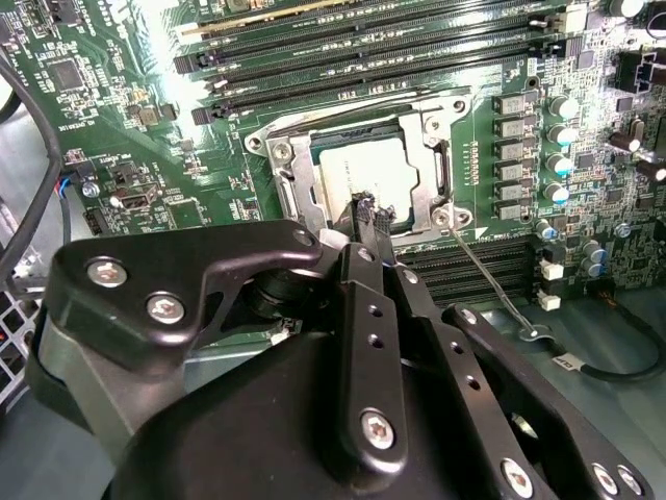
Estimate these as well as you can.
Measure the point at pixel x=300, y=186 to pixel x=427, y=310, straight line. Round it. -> 4 inches
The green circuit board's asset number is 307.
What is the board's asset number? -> The board's asset number is 307.
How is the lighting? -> The scene is brightly lit, with glare on parts of the board.
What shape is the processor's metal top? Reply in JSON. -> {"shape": "roughly rectangular"}
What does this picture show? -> A black robotic gripper reaches over a green circuit board, with its fingertips at a processor in a metal-framed socket.
